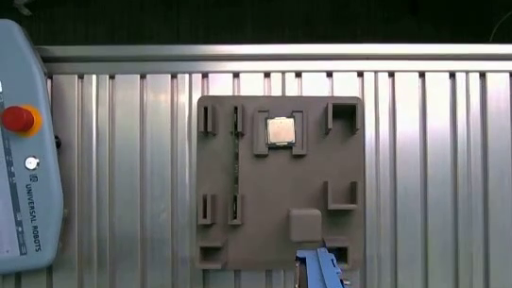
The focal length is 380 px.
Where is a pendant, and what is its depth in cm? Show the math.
Location: (24, 149)
Edge pixels: (31, 43), (31, 269)
Size in pixels = 269 - 43 = 226 px
Real size ≈ 26.6 cm
Distance from the camera = focal length · real size / size in pixels = 380 · 26.6 / 226 = 44.7 cm
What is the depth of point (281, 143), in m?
0.45
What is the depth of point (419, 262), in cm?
47.6
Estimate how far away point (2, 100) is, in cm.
42.9
